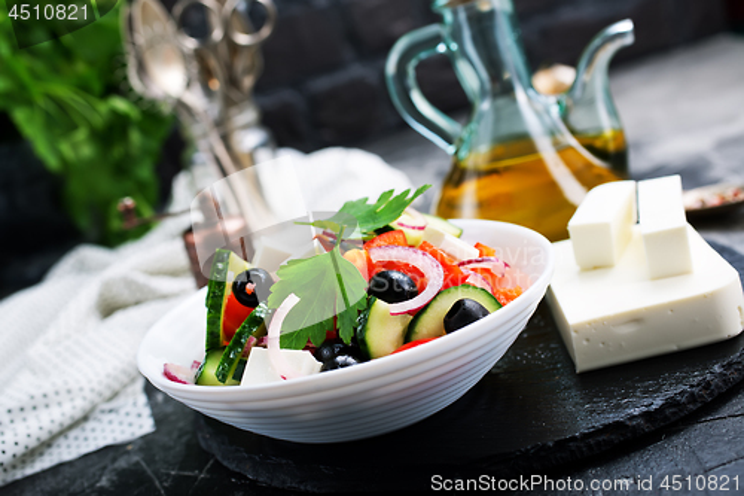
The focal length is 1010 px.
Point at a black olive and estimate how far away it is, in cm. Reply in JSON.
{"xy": [392, 286], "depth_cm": 42.9}
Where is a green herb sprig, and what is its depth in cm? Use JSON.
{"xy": [334, 274], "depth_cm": 41.9}
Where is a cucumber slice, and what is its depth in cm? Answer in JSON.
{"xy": [220, 292], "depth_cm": 45.0}
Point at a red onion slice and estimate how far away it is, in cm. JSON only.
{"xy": [276, 340], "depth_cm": 41.9}
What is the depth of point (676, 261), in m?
0.46
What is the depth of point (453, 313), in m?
0.41
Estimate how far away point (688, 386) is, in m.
0.42
